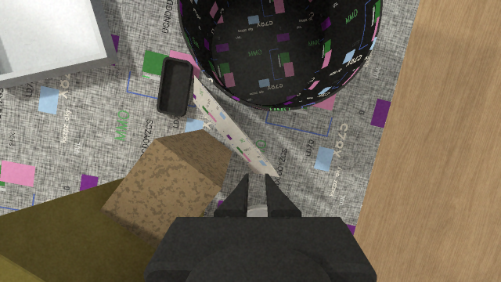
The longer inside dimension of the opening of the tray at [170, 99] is 76 mm.
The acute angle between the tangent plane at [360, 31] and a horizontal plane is 87 deg.
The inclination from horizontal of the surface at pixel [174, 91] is 0 deg.
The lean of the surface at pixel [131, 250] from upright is 10 deg.
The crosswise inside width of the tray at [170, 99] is 34 mm.
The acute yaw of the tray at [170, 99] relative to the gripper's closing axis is 78 deg.
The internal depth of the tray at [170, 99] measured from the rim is 8 mm.
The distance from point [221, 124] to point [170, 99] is 98 mm.
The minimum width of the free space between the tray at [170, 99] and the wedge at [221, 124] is 7 mm.
